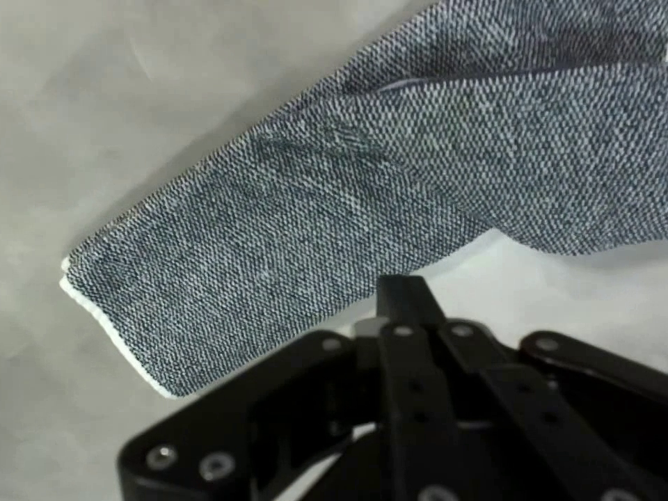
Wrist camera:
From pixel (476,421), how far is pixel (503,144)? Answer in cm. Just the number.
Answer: 21.9
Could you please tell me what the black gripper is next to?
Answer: A folded, dark blue-grey cloth
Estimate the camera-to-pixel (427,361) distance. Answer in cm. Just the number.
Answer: 11.1
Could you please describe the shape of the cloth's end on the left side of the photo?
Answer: Straight-edged, with two corners
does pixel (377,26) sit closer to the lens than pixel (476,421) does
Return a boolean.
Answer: false
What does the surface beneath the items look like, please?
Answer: A plain, pale greyish surface
